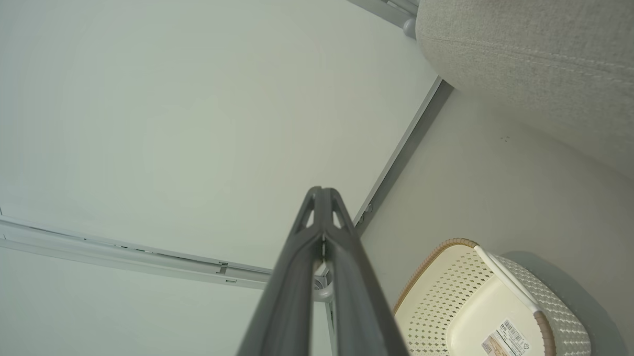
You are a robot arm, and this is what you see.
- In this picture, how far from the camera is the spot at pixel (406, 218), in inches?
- Around 32.4 inches
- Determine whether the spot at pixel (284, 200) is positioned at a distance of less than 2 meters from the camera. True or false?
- True
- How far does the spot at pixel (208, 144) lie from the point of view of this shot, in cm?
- Around 75.8 centimeters
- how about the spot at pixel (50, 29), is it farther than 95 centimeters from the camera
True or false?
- False
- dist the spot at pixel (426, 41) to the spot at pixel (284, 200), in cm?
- Around 64.9 centimeters
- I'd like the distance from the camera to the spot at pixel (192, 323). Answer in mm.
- Around 758 millimeters
